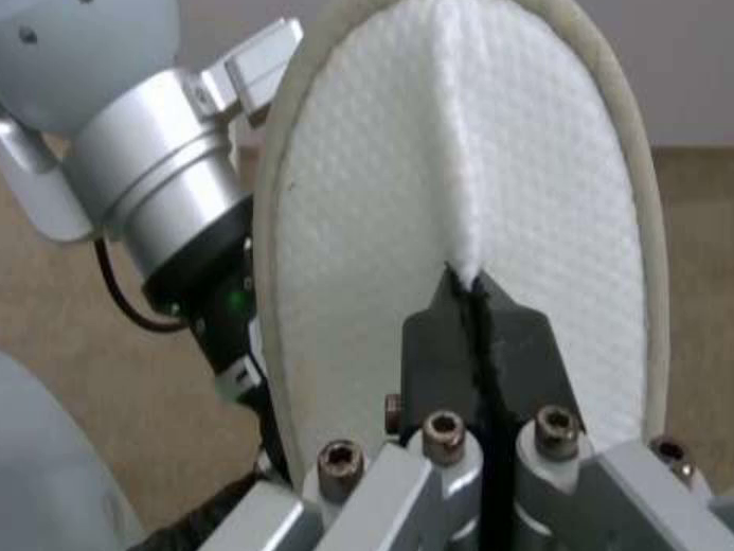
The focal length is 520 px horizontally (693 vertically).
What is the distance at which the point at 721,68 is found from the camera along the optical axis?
108.2cm

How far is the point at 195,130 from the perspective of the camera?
283 millimetres

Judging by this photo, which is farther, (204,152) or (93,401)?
(93,401)

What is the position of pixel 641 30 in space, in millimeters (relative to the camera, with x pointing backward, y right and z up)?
(-1017, 564, 378)

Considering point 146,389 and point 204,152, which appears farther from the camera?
point 146,389

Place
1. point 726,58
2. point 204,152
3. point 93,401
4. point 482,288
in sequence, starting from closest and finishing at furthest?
point 482,288 → point 204,152 → point 93,401 → point 726,58

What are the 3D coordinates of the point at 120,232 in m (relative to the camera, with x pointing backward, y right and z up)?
(-0.285, -0.128, 0.016)

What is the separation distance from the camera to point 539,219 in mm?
136

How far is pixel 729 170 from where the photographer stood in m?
1.163

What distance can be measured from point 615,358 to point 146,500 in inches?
24.30

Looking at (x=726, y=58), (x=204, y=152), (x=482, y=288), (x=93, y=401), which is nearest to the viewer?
(x=482, y=288)

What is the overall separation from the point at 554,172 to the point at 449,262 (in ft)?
0.110

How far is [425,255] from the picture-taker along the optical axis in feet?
0.459

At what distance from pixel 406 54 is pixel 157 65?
0.195m

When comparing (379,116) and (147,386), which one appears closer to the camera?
(379,116)

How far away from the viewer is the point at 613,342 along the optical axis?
0.141m

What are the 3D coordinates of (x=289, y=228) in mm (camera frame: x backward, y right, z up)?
(-152, -21, 10)

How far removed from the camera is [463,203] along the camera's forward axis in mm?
130

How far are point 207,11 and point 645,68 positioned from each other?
874 millimetres

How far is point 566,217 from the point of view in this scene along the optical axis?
0.137m

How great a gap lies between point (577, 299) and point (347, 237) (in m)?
0.066

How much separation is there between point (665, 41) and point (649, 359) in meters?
1.116

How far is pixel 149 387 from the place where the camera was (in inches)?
28.54
